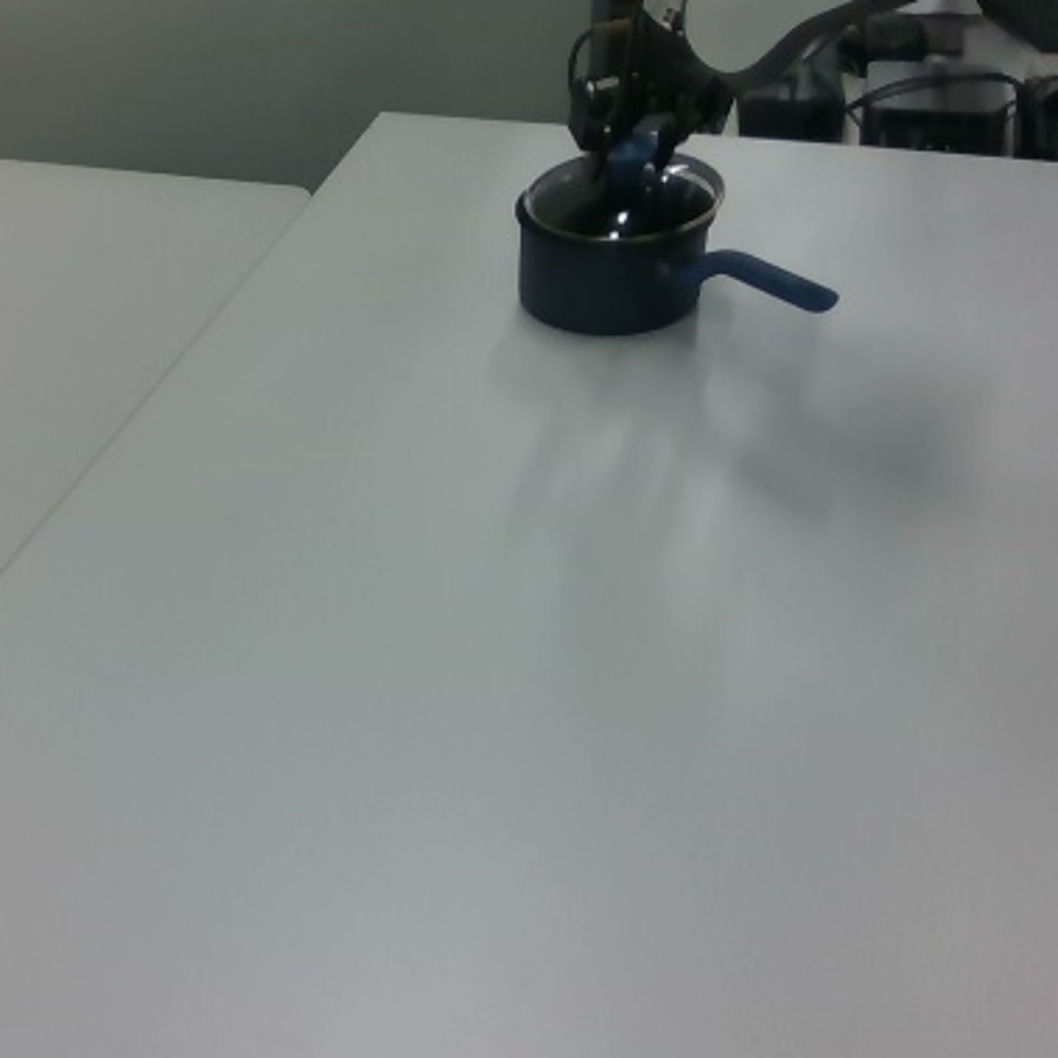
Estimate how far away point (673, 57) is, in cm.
131.5
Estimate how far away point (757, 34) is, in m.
1.127
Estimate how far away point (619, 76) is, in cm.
136.9
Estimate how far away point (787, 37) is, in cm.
112.0
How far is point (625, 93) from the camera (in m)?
1.365
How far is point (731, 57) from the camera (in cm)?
114.7
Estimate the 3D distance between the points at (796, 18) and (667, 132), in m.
0.337
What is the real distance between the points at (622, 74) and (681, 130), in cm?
9.2
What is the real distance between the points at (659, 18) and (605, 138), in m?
0.134
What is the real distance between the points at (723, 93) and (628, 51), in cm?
10.4
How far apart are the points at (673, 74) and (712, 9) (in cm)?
19.0
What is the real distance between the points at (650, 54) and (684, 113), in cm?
9.0
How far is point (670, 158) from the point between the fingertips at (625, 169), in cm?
3.8
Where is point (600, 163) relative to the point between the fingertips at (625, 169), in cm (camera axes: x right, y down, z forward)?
-2.8, 0.3, -3.4
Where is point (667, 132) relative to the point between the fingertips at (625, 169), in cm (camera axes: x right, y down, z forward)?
3.1, -2.5, -2.2
